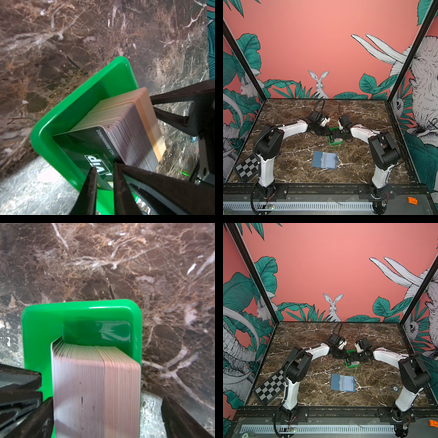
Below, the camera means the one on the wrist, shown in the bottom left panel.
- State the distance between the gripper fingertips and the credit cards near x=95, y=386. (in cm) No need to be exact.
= 3
